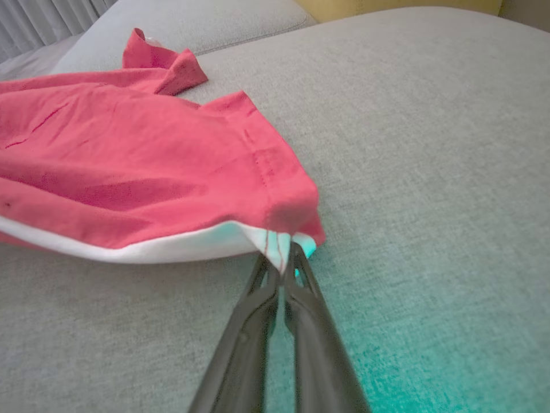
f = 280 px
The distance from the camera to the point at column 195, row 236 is 11 centimeters.
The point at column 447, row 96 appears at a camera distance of 19 centimeters.
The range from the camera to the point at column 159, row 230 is 11 centimeters.
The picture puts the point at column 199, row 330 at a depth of 11 centimeters.
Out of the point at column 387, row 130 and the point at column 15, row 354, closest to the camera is the point at column 15, row 354.
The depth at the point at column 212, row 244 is 11 centimeters.
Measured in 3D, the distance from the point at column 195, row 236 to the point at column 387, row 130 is 13 centimeters.
